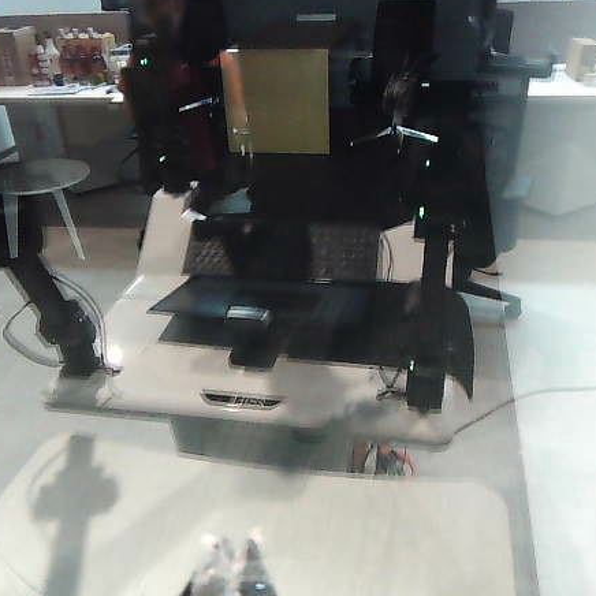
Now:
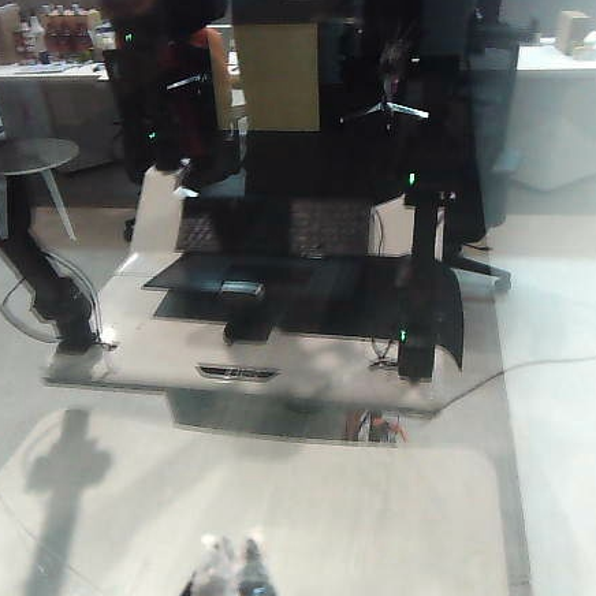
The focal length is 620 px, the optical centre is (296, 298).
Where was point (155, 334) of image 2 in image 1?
[159, 359]
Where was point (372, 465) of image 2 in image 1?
[378, 499]
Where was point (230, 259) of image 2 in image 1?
[237, 283]
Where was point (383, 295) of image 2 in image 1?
[391, 322]
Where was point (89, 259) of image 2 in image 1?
[96, 281]
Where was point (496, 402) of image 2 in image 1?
[507, 431]
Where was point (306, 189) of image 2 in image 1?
[315, 213]
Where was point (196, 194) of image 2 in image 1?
[204, 218]
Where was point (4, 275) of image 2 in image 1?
[12, 296]
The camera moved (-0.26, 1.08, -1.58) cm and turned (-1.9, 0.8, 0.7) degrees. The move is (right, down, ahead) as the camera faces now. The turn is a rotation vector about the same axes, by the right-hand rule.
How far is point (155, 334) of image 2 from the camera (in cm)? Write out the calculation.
Match in image 1: (159, 359)
Lens distortion: small
Without the rotation = (159, 359) rotated by (1.9, -0.8, -0.7) degrees = (151, 340)
Disparity in y = 340 - 334 = 6 px, too small to triangulate
Depth by eye ≈ 118.5 cm
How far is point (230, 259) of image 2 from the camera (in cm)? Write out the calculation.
Match in image 1: (237, 283)
Lens distortion: small
Without the rotation = (237, 283) rotated by (1.9, -0.8, -0.7) degrees = (228, 263)
Disparity in y = 263 - 259 = 4 px, too small to triangulate
Depth by eye ≈ 139.4 cm
